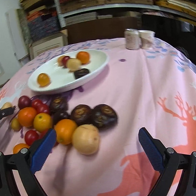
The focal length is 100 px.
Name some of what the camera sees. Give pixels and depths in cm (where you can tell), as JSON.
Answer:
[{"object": "pale yellow fruit", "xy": [85, 139], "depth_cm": 12.0}, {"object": "orange", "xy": [65, 131], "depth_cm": 13.3}, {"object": "plate", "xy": [97, 68]}]

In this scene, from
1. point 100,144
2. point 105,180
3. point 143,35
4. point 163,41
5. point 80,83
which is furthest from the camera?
point 163,41

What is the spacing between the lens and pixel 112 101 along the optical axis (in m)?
0.20

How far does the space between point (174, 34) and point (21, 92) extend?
4.475ft

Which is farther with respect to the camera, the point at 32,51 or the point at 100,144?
the point at 32,51

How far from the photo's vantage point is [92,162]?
0.12 m

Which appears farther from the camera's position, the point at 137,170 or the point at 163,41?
the point at 163,41

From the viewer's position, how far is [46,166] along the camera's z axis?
4.77 inches

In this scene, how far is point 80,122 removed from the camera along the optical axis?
6.30 inches

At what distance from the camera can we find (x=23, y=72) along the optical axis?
0.42m

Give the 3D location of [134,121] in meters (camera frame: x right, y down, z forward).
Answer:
(0.055, 0.035, 0.148)

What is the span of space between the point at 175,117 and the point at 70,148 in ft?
0.60

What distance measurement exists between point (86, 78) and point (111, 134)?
12.5cm

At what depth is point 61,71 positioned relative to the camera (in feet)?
1.07

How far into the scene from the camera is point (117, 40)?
534mm

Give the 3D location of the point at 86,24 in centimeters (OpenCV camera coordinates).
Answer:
(-12.8, -84.0, 97.2)

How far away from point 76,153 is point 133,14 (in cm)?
132.5

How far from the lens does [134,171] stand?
99 millimetres
